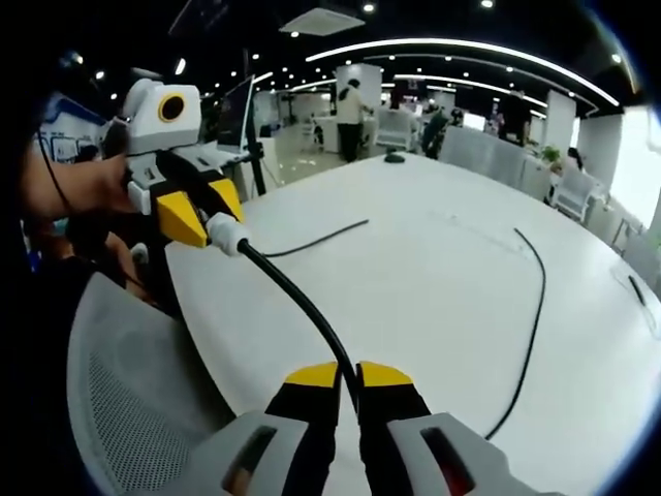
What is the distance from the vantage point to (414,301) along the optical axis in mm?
312

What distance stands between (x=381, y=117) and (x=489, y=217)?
275.5 cm

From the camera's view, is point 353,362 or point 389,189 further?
point 389,189

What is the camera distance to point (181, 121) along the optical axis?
0.450ft

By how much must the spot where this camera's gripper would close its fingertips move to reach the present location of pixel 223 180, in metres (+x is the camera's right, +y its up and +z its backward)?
(-0.102, 0.126, -0.032)

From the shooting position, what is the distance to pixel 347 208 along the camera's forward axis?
548 millimetres

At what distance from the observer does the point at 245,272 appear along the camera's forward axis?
0.37m

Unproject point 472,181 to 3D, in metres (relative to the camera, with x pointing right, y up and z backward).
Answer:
(0.560, 0.317, -0.762)

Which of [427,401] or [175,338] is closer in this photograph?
[427,401]

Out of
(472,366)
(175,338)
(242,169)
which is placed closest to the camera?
(472,366)

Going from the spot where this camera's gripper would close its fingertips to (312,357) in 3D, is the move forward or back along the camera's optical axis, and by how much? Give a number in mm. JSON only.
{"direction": "forward", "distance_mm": 123}

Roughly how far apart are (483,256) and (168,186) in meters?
0.50

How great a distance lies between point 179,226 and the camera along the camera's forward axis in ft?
0.37

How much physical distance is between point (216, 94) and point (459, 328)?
20.223ft

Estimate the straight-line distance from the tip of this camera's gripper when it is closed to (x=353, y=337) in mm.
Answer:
151

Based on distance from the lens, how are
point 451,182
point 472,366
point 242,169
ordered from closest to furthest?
point 472,366, point 451,182, point 242,169

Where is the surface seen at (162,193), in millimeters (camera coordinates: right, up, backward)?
(-122, 43, -109)

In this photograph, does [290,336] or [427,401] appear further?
[290,336]

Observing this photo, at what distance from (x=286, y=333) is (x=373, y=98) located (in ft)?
19.08

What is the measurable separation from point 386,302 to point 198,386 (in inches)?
11.77

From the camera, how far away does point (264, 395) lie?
0.21 m

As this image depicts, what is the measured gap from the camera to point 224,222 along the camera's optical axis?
121 millimetres

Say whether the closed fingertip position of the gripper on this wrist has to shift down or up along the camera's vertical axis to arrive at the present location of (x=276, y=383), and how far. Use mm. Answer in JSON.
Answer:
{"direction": "down", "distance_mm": 88}

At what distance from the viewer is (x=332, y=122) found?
3.56 meters

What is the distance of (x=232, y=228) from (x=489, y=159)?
1.17 m

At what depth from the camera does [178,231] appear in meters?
0.11

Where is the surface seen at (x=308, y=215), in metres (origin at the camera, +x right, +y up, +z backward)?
(-0.077, 0.100, -0.524)
